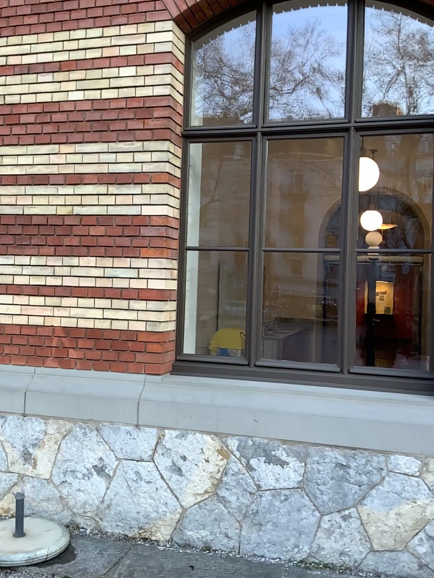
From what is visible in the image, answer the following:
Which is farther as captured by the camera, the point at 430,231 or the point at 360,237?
the point at 360,237

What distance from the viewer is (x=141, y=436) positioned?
12.5 feet

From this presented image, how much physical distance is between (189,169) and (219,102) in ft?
1.85

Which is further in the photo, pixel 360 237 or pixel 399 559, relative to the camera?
pixel 360 237

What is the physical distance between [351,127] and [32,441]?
297 centimetres

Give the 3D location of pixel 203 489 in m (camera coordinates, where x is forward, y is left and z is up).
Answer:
(3.72, 0.09, -1.24)

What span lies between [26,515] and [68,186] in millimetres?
2182

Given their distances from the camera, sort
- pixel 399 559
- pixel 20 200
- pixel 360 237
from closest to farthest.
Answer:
1. pixel 399 559
2. pixel 360 237
3. pixel 20 200

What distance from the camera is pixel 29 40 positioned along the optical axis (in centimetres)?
418

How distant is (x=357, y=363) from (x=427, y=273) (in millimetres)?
718

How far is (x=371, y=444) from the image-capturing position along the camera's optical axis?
345cm

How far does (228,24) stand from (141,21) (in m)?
0.60

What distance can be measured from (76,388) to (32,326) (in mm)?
571

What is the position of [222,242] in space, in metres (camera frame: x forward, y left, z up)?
(4.44, -0.04, 0.35)

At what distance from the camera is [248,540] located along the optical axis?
11.9 feet

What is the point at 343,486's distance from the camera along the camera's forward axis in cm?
347

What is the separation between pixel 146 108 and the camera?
3931mm

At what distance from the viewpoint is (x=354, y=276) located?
3.81 metres

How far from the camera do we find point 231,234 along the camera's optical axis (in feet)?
14.7

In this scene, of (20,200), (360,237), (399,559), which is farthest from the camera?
(20,200)

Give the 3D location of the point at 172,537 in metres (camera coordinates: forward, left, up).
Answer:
(3.73, 0.28, -1.53)

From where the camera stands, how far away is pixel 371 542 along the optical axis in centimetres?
345

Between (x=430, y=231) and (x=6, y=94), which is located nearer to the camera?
(x=430, y=231)
